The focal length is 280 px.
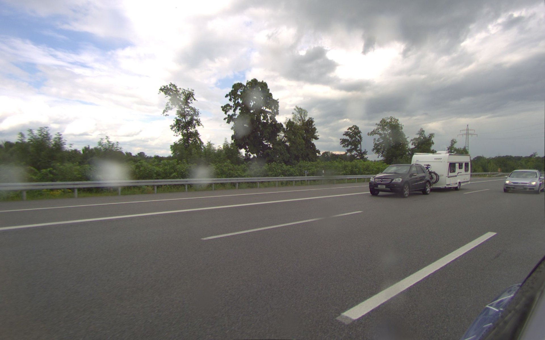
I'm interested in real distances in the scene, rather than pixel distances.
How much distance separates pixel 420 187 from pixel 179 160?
1658cm

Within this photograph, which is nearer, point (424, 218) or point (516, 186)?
point (424, 218)

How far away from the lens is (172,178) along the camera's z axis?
19.7 meters

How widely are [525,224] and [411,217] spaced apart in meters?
2.73

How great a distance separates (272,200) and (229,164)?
1294 centimetres

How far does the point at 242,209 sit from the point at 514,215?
868cm

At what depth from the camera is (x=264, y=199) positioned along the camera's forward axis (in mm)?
12914

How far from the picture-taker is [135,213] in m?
8.98

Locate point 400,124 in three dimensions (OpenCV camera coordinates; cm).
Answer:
(3024, -943, 6474)

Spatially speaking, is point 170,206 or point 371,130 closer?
point 170,206

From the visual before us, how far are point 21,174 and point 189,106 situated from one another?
18.7 m

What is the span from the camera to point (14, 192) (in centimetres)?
1435

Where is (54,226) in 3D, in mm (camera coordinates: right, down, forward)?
(-5336, 1442, 7032)

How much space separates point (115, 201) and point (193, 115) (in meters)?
20.6

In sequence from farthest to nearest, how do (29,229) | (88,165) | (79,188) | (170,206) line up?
1. (88,165)
2. (79,188)
3. (170,206)
4. (29,229)

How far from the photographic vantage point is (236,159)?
2821 centimetres

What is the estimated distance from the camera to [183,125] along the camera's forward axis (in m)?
32.2

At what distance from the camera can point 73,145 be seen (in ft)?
62.8

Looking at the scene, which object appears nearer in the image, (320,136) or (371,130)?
(320,136)

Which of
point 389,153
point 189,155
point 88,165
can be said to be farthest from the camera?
point 389,153

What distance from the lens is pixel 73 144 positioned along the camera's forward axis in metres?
19.2

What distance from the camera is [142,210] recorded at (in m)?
9.49

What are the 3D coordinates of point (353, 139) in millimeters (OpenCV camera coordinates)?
(18914, -5813, 63233)
